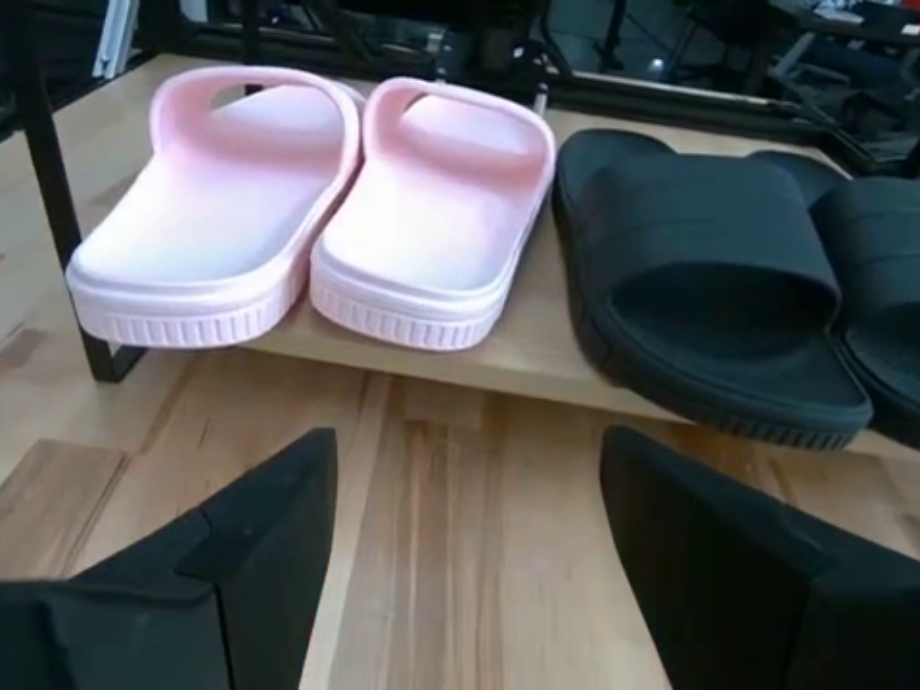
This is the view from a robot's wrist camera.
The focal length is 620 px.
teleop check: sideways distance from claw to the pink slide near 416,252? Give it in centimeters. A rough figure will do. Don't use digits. One centimetre left
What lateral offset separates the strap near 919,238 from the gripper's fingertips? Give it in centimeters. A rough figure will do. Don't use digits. Nineteen centimetres right
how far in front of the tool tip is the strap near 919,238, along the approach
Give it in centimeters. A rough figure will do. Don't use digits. Fifteen centimetres
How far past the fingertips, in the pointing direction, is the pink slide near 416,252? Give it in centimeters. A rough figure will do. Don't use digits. Fifteen centimetres
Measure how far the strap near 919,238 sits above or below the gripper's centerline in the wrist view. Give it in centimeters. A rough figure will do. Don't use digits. One centimetre up
